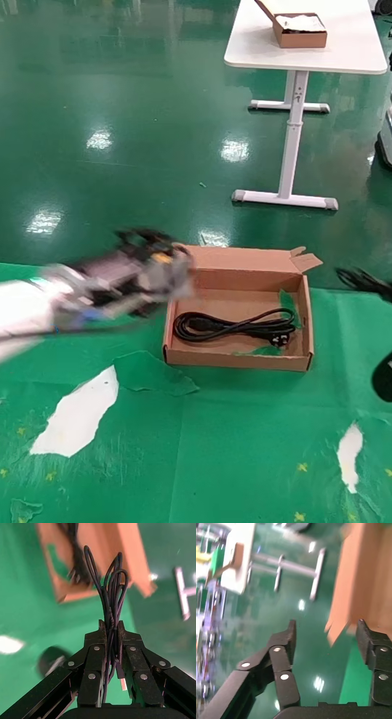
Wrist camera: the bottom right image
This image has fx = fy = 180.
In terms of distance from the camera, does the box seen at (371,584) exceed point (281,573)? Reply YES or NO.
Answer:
NO.
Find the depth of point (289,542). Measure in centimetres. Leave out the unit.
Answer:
239.6
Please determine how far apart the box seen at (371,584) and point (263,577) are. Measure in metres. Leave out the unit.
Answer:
2.909
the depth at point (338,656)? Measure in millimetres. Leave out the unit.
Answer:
1535
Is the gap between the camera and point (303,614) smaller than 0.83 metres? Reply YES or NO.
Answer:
NO.
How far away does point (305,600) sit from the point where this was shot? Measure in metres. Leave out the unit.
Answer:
2.022
